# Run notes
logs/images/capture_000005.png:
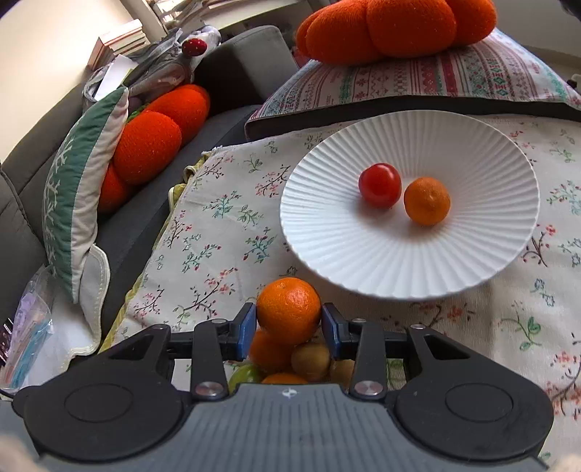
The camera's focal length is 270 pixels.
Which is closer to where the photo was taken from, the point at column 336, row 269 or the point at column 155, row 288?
Pretty sure it's the point at column 336, row 269.
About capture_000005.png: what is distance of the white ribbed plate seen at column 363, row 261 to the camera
About 0.175 m from the camera.
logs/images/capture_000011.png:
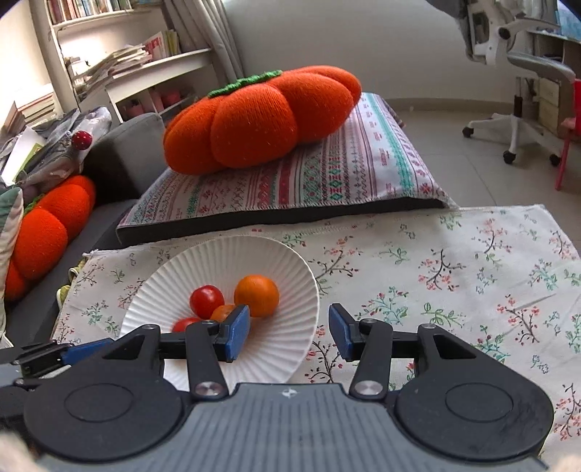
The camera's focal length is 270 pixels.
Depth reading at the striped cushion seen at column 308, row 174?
Approximately 0.357 m.
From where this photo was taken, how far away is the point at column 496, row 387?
Depth: 0.046 m.
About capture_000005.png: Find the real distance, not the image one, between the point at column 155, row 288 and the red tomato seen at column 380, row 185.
Close to 0.279 m.
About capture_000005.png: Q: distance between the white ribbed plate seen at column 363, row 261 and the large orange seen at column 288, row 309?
roughly 0.069 m
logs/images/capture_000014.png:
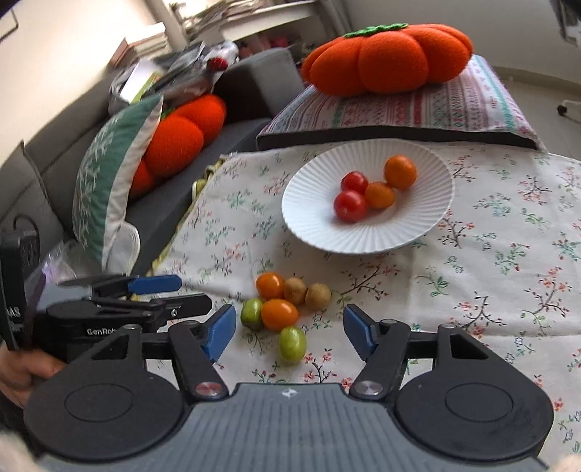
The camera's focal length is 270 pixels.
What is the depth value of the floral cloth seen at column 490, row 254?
0.227 m from the camera.
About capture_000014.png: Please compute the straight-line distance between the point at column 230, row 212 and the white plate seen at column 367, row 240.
Just about 0.260 m.
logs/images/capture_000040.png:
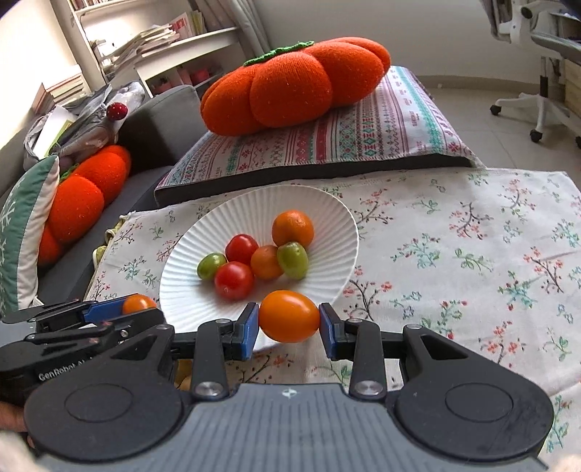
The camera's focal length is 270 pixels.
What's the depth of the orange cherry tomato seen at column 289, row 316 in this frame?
It's about 0.130 m away.
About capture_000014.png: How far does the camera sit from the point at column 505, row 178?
Approximately 0.278 m.
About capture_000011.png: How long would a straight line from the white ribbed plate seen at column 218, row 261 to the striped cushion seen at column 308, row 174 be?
Somewhere around 0.166 m.
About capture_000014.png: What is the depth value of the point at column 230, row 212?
I'd say 0.451 m.
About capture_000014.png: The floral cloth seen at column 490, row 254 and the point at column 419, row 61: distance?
I get 0.313 m.
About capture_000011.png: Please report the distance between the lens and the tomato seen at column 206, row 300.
Somewhere near 0.265 m.
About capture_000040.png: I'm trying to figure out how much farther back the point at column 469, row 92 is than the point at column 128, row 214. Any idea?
Close to 0.816 m.
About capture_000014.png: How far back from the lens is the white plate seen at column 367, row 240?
Looks like 0.270 m.
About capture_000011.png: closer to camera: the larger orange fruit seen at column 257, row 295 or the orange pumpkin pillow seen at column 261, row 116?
The closer one is the larger orange fruit.
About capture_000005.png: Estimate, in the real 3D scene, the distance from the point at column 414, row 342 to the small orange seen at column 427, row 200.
Around 0.134 m, point to point.
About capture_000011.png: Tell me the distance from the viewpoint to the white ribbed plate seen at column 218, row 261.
Close to 0.311 m.
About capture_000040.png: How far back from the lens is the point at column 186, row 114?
Its depth is about 0.615 m.
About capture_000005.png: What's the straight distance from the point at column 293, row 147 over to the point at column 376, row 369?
I get 0.335 m.
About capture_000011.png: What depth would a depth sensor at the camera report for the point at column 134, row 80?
Roughly 0.942 m from the viewpoint.
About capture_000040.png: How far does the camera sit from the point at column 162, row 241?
It's about 0.402 m away.
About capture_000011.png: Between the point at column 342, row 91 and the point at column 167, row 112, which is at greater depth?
The point at column 167, row 112 is further.
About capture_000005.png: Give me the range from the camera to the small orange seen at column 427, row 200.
0.178 m.
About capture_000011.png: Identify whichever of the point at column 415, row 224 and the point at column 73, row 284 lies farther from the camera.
The point at column 73, row 284, by depth.
